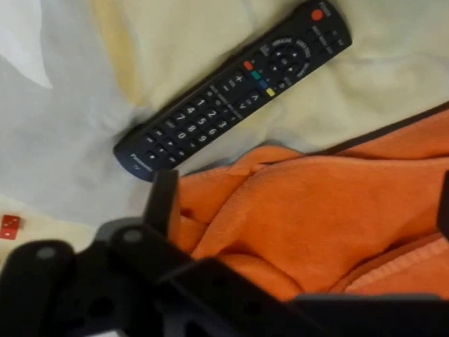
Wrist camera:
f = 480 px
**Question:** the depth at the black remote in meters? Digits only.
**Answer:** 0.366

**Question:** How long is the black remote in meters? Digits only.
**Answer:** 0.214

